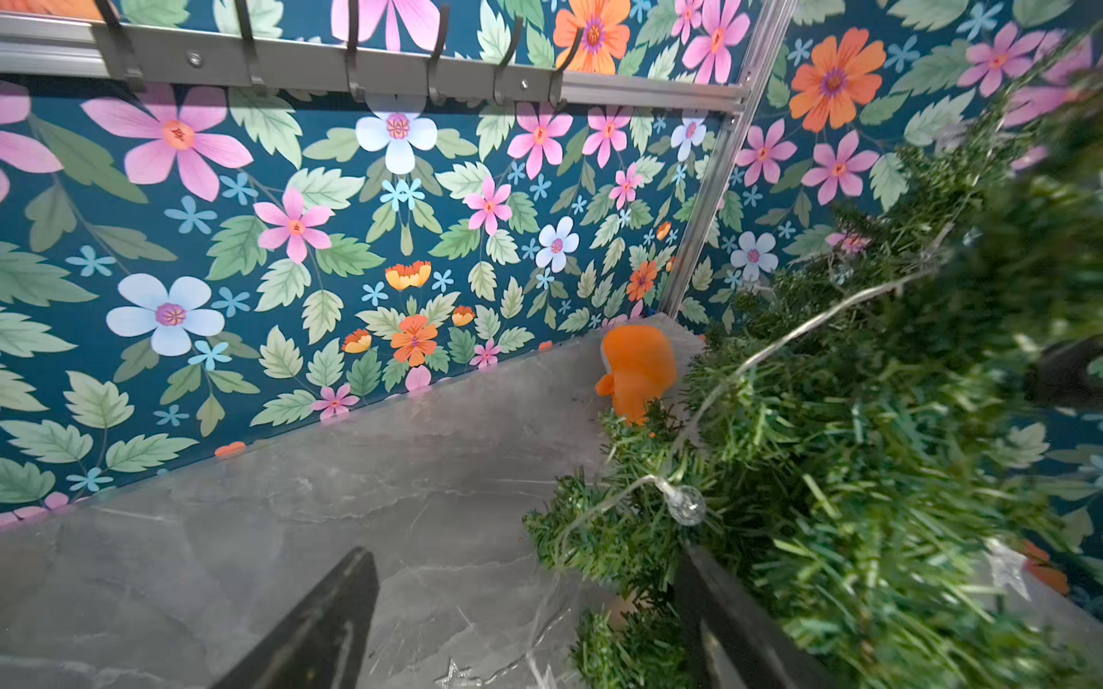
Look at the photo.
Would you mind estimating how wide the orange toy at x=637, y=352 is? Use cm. about 12.3 centimetres
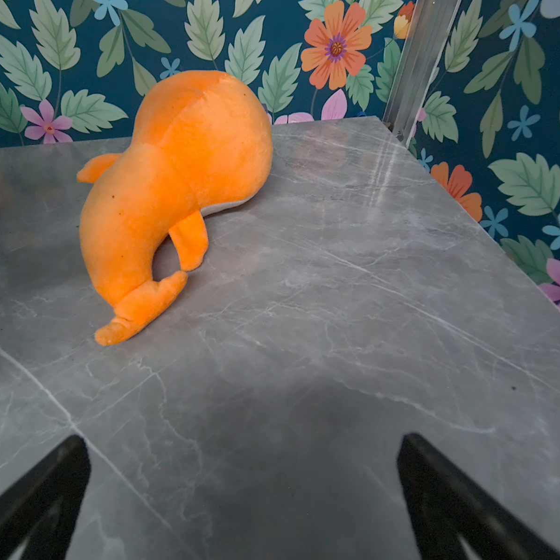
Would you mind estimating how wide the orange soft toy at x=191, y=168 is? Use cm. about 11.5 centimetres
